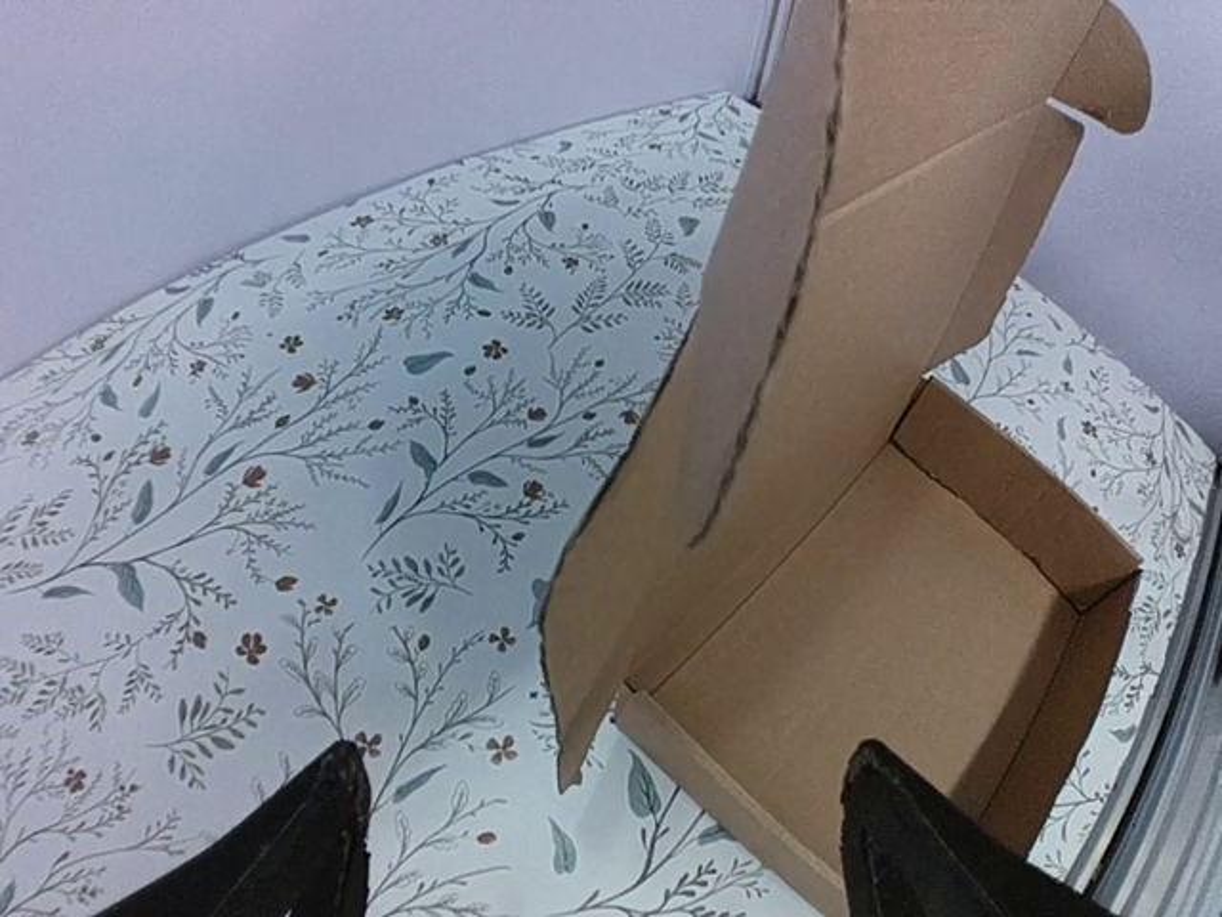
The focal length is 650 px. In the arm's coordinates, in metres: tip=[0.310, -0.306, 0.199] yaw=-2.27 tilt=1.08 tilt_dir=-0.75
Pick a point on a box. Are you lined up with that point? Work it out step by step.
Box: pixel (821, 562)
Spot straight below the gripper: (557, 841)
Error right in the image ≈ 0.140 m
Error up in the image ≈ 0.145 m
Image right, in the arm's axes = (cos(yaw), sin(yaw)) = (cos(-2.27), sin(-2.27)) = (-0.644, -0.765)
Image up, in the arm's axes = (-sin(yaw), cos(yaw)) = (0.765, -0.644)
Move = error right × image right + error up × image up = 0.140 × (-0.644, -0.765) + 0.145 × (0.765, -0.644) = (0.021, -0.200) m
Target = tip + move = (0.310, -0.306) + (0.021, -0.200) = (0.331, -0.506) m
Distance to move = √(0.021² + (-0.200)²) = 0.201 m
Lined up (within 0.02 m)? 0.201 ≥ 0.02, so no
